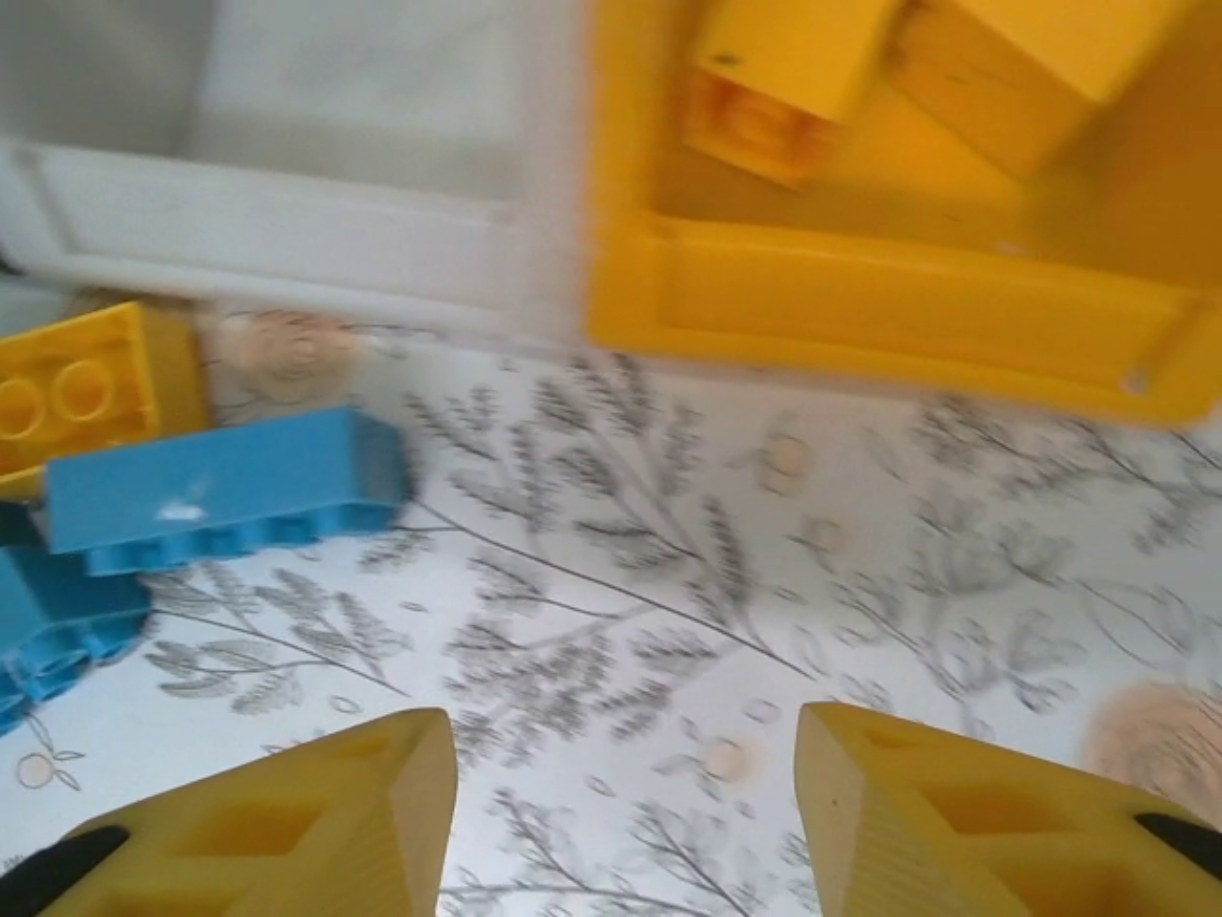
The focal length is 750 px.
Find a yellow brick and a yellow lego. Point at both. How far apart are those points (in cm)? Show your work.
Yellow brick: at (1016, 71), depth ≈ 14.7 cm
Yellow lego: at (783, 67), depth ≈ 14.4 cm
Gap across the image ≈ 4.7 cm
Depth gap = 14.7 - 14.4 = 0.3 cm
Total distance = √(gap across the image² + depth gap²) = √(4.7² + 0.3²) = 4.7 cm
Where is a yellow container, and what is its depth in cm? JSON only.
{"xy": [1062, 287], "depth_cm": 12.7}
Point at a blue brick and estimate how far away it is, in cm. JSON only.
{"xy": [291, 482], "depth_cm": 14.5}
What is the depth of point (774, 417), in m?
0.172
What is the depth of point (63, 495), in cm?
14.7
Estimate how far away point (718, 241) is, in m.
0.129
